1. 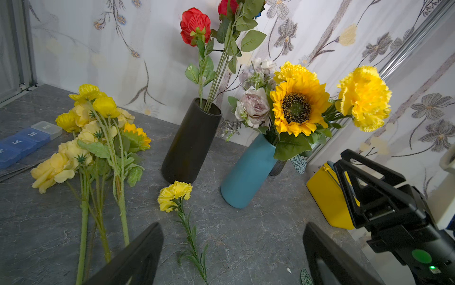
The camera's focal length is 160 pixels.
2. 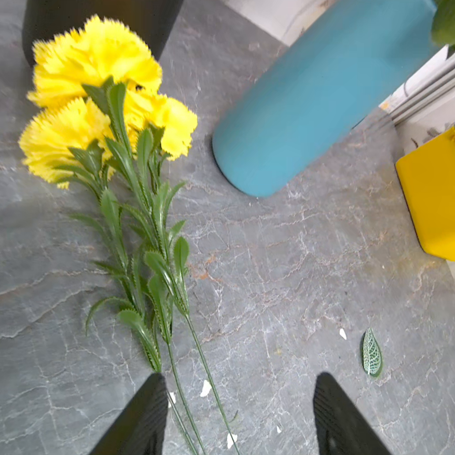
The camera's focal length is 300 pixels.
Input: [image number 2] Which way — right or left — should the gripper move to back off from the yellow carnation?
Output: right
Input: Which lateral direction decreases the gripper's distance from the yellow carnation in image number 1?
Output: right
